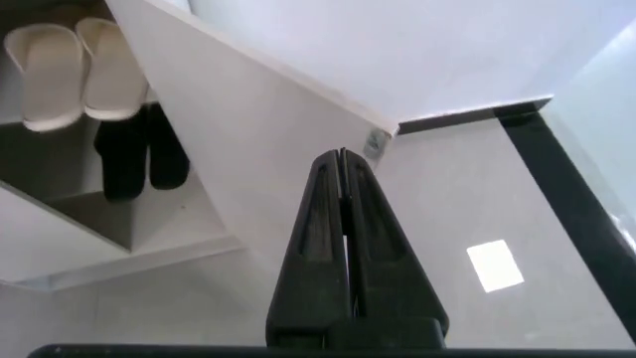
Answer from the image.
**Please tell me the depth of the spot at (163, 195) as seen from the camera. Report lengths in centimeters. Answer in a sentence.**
The spot at (163, 195) lies at roughly 90.0 centimeters from the camera.

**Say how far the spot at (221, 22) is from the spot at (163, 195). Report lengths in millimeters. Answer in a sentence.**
Taking depth into account, the spot at (221, 22) and the spot at (163, 195) are 498 millimeters apart.

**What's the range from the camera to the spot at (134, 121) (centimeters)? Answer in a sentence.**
Relative to the camera, the spot at (134, 121) sits at a depth of 70.8 centimeters.

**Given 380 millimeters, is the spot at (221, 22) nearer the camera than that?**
no

